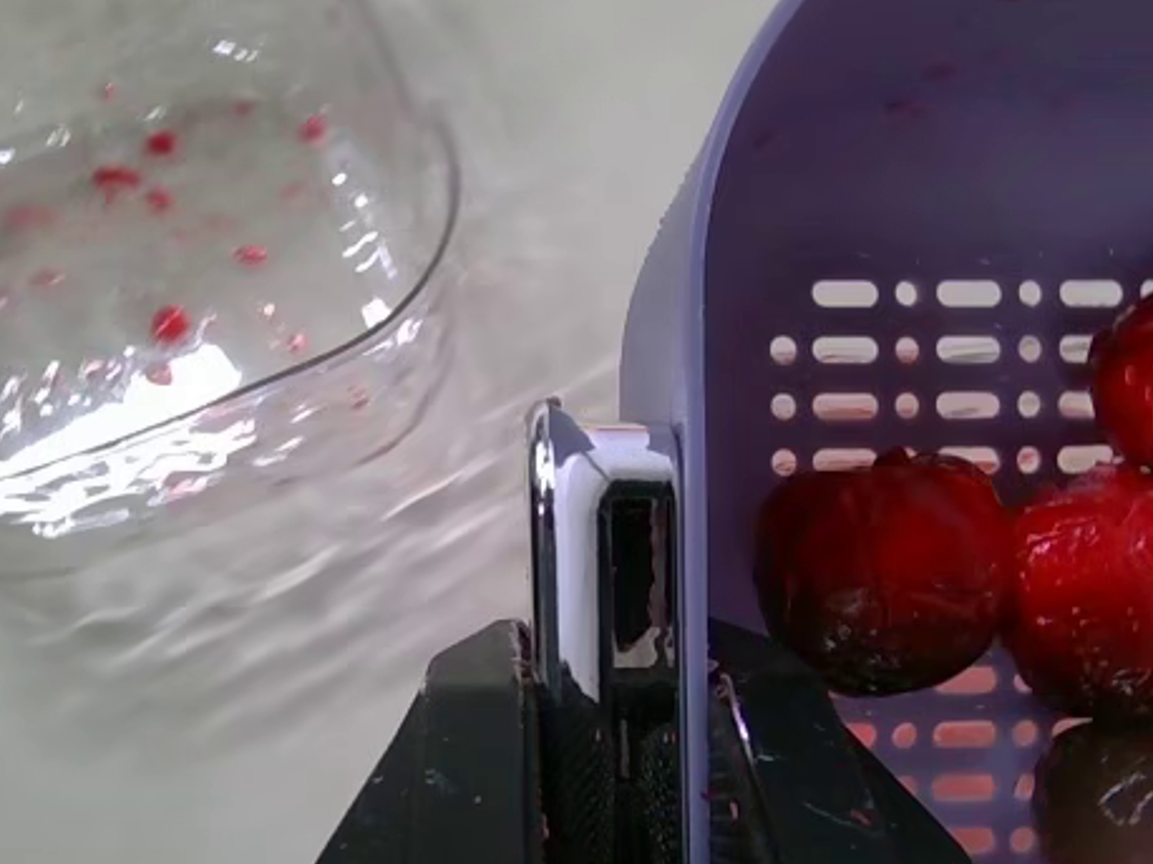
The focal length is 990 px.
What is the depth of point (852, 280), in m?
0.127
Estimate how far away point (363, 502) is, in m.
0.234
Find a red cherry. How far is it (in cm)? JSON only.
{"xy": [1126, 598], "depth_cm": 11.1}
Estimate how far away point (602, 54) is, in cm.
27.4
